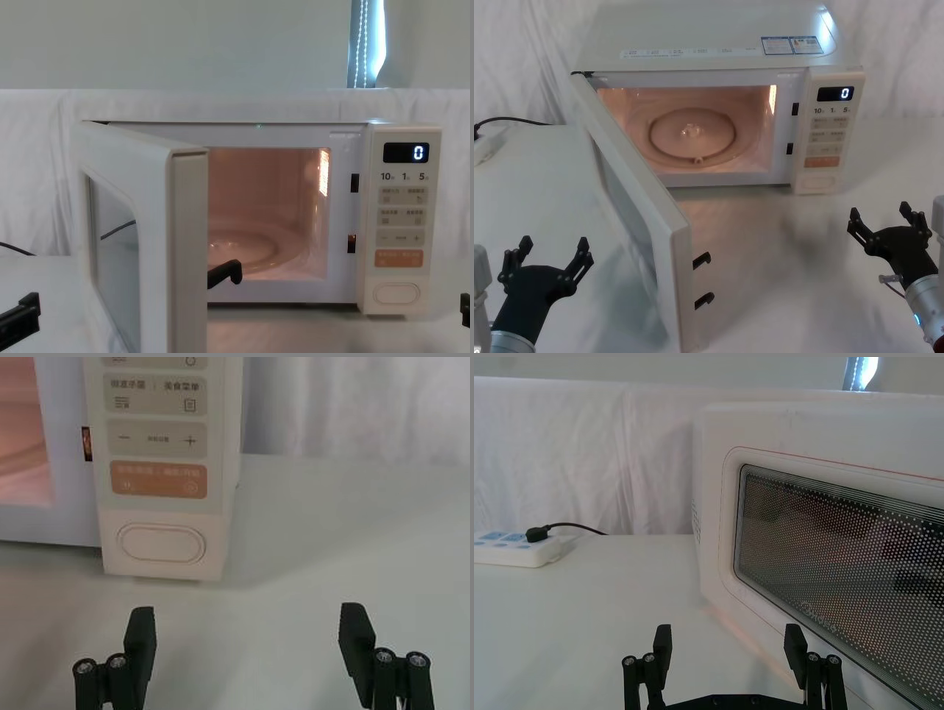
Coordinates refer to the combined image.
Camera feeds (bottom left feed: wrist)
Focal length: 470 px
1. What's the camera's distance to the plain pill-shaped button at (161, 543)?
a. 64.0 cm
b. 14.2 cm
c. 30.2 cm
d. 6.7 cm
c.
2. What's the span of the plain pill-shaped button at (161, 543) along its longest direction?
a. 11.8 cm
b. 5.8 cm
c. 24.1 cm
b.
